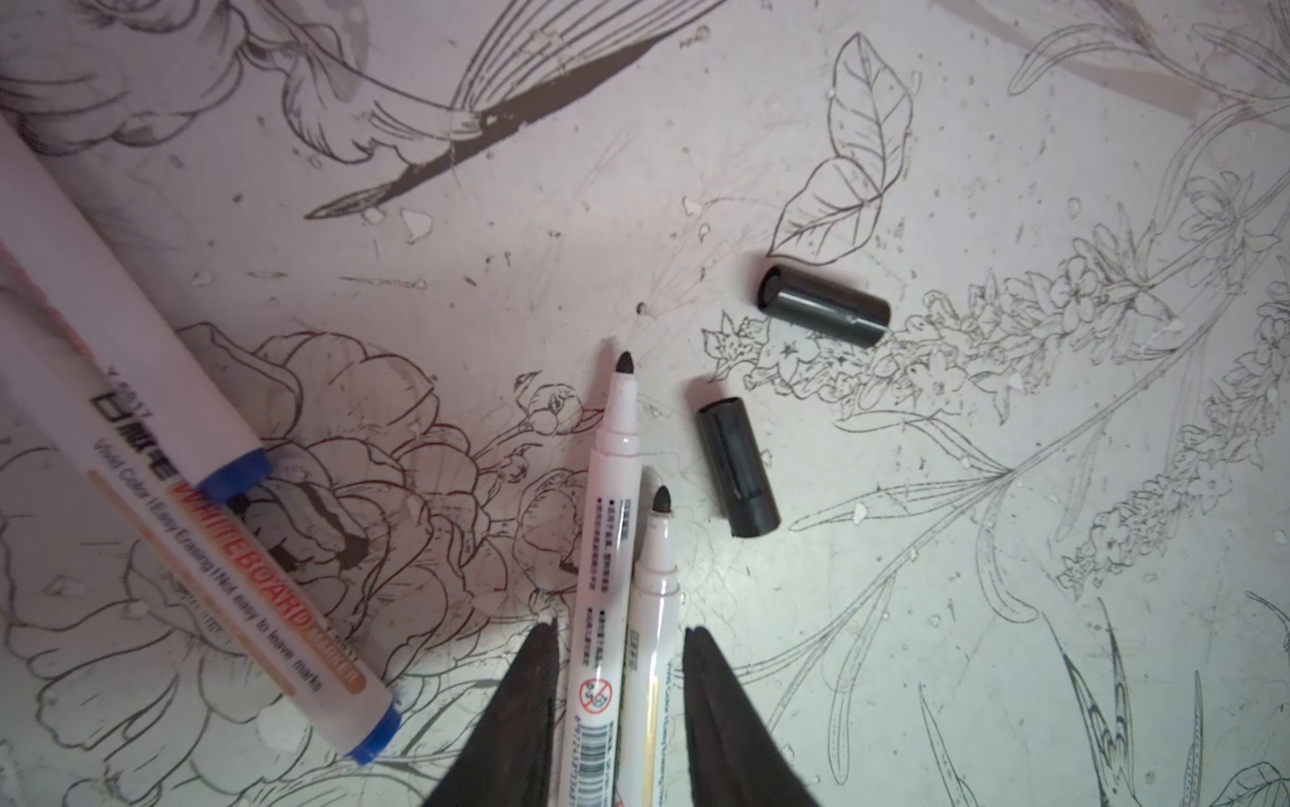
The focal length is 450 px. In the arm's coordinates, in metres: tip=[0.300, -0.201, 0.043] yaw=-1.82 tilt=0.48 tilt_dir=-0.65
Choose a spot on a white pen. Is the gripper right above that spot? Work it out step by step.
White pen: pixel (598, 620)
Where the gripper would land: (599, 608)
Error right in the picture ≈ 0.000 m
Error up in the picture ≈ -0.002 m
Picture right, in the arm's axes = (cos(yaw), sin(yaw)) = (cos(-1.82), sin(-1.82)) = (-0.247, -0.969)
Picture up, in the arm's axes = (-sin(yaw), cos(yaw)) = (0.969, -0.247)
Move = error right × picture right + error up × picture up = 0.000 × (-0.247, -0.969) + (-0.002) × (0.969, -0.247) = (-0.002, 0.000) m
Goal = tip + move = (0.300, -0.201) + (-0.002, 0.000) = (0.298, -0.201) m
Distance to move = √((-0.002)² + 0.000²) = 0.002 m
Lined up (within 0.02 m)? 0.002 < 0.02, so yes
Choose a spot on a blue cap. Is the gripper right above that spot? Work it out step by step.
Blue cap: pixel (369, 749)
Where the gripper would land: (599, 608)
Error right in the picture ≈ -0.053 m
Error up in the picture ≈ -0.026 m
Picture right, in the arm's axes = (cos(yaw), sin(yaw)) = (cos(-1.82), sin(-1.82)) = (-0.247, -0.969)
Picture up, in the arm's axes = (-sin(yaw), cos(yaw)) = (0.969, -0.247)
Move = error right × picture right + error up × picture up = -0.053 × (-0.247, -0.969) + (-0.026) × (0.969, -0.247) = (-0.012, 0.058) m
Goal = tip + move = (0.300, -0.201) + (-0.012, 0.058) = (0.288, -0.143) m
Distance to move = √((-0.012)² + 0.058²) = 0.059 m
Lined up (within 0.02 m)? 0.059 ≥ 0.02, so no
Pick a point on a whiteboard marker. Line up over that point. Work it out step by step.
Whiteboard marker: pixel (226, 569)
Where the gripper would land: (599, 608)
Error right in the picture ≈ -0.081 m
Error up in the picture ≈ 0.017 m
Picture right, in the arm's axes = (cos(yaw), sin(yaw)) = (cos(-1.82), sin(-1.82)) = (-0.247, -0.969)
Picture up, in the arm's axes = (-sin(yaw), cos(yaw)) = (0.969, -0.247)
Move = error right × picture right + error up × picture up = -0.081 × (-0.247, -0.969) + 0.017 × (0.969, -0.247) = (0.036, 0.074) m
Goal = tip + move = (0.300, -0.201) + (0.036, 0.074) = (0.336, -0.127) m
Distance to move = √(0.036² + 0.074²) = 0.082 m
Lined up to begin with (within 0.02 m)? 0.082 ≥ 0.02, so no
